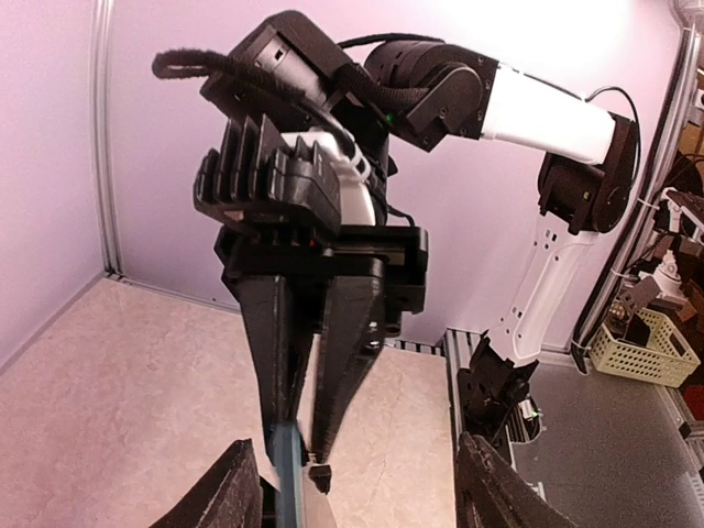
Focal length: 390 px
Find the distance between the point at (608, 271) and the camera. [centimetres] I'd say 63.2 centimetres.
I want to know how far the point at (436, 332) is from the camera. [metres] Approximately 0.759 metres.
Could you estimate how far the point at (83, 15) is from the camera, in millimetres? 465 millimetres, roughly.
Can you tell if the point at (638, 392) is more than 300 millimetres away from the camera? yes
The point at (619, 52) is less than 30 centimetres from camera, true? no
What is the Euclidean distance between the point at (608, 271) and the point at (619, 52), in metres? About 0.400 metres.
